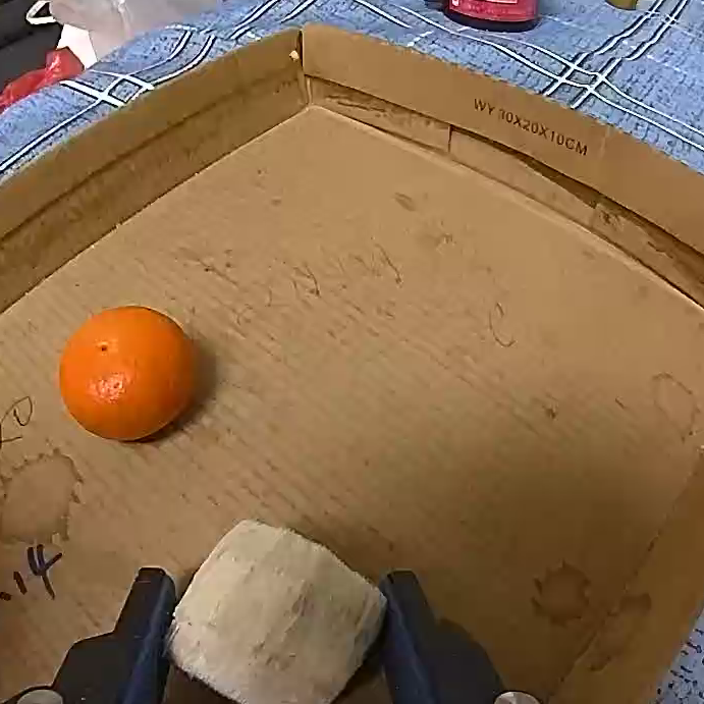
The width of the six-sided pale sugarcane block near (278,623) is three centimetres.
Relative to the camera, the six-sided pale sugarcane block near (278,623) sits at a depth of ten centimetres.
